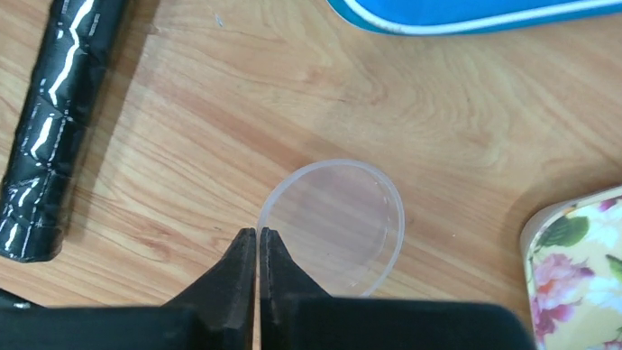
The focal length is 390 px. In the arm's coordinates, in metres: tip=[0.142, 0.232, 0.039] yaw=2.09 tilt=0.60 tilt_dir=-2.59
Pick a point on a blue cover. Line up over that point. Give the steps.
Blue cover: pixel (416, 7)
Going straight down, the gripper lands at: (246, 216)
Gap right in the picture: about 0.062 m
Gap up in the picture: about 0.083 m
Picture right, in the arm's axes = (cos(yaw), sin(yaw)) = (cos(2.09), sin(2.09)) = (-0.496, 0.868)
Picture up, in the arm's axes = (-sin(yaw), cos(yaw)) = (-0.868, -0.496)
Move = gap right * picture right + gap up * picture up = 0.062 * (-0.496, 0.868) + 0.083 * (-0.868, -0.496) = (-0.103, 0.013) m
Target = tip + move = (0.142, 0.232) + (-0.103, 0.013) = (0.039, 0.245) m
Distance to move = sqrt((-0.103)^2 + 0.013^2) = 0.104 m
Lined up already (within 0.02 m)? 0.104 >= 0.02, so no
